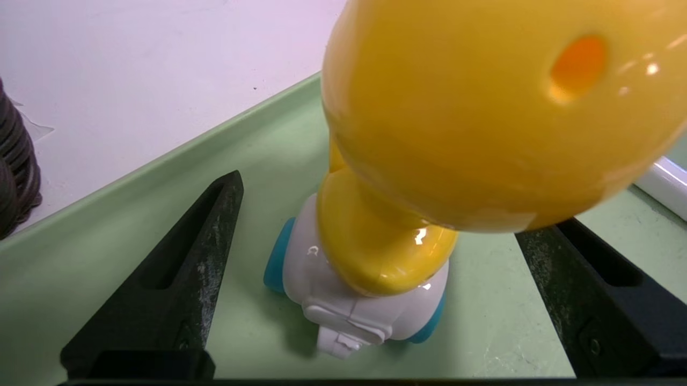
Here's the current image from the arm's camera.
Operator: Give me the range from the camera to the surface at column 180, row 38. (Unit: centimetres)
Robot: Approx. 17.1 centimeters.
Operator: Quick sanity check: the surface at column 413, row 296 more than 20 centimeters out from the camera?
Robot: No.
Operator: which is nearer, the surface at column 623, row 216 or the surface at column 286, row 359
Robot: The surface at column 286, row 359.
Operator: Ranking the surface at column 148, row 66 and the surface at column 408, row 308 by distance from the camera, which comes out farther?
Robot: The surface at column 148, row 66.
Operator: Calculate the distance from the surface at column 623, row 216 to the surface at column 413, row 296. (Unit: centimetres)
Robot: Approx. 13.7 centimeters.
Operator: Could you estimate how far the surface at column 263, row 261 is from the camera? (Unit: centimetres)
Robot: Approx. 12.8 centimeters.
